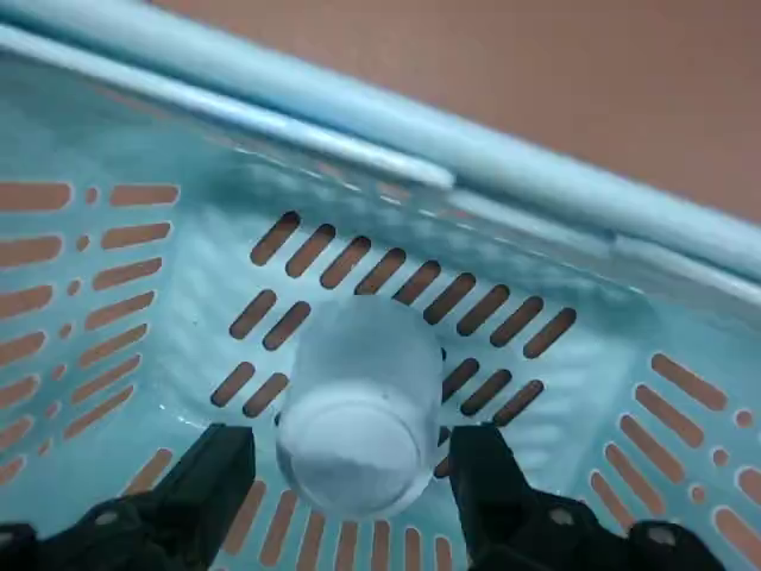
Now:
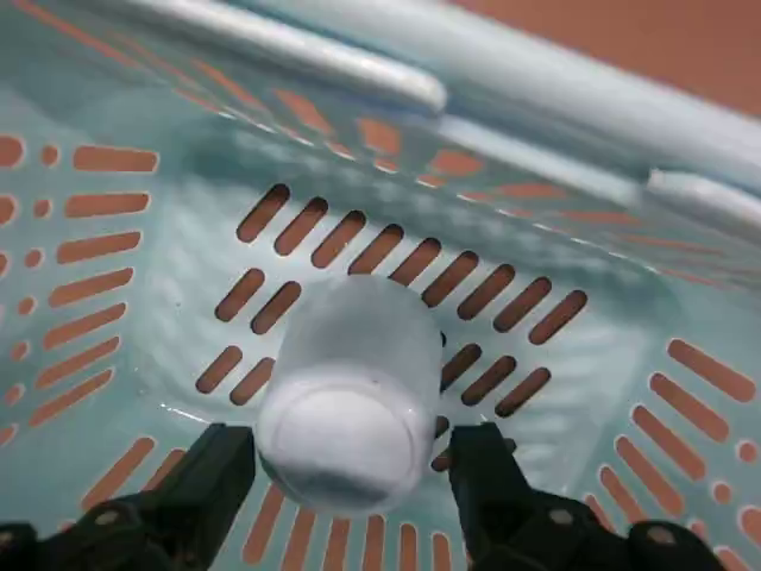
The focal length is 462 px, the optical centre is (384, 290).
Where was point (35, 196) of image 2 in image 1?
[78, 233]
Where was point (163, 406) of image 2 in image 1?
[181, 419]
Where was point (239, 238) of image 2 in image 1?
[253, 261]
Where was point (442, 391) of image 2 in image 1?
[443, 403]
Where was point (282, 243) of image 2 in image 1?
[293, 265]
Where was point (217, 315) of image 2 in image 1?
[231, 334]
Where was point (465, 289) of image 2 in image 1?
[463, 308]
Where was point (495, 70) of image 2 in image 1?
[492, 165]
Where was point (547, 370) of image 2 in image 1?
[540, 382]
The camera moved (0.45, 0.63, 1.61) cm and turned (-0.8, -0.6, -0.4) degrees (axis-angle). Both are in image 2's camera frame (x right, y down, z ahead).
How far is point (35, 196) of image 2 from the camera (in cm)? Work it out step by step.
In image 1: (78, 233)
Lens distortion: small
Corrected for the turn = (78, 233) rotated by (0.8, 0.6, 0.4) degrees = (85, 225)
Parallax in x = 85 − 35 = 50 px
Pixels from centre = 85 − 384 = -299 px
Depth = (focal length × move right − pixels from centre × move ahead) / parallax = (462 × 0.45 − (-299) × 1.61) / 50 = (207.9 − (-481.39)) / 50 = 689.29 / 50 = 13.8 cm
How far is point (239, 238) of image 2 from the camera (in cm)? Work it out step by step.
In image 1: (253, 261)
Lens distortion: small
Corrected for the turn = (253, 261) rotated by (0.8, 0.6, 0.4) degrees = (258, 254)
Parallax in x = 258 − 239 = 19 px
Pixels from centre = 258 − 384 = -126 px
Depth = (focal length × move right − pixels from centre × move ahead) / parallax = (462 × 0.45 − (-126) × 1.61) / 19 = (207.9 − (-202.86)) / 19 = 410.76 / 19 = 21.6 cm
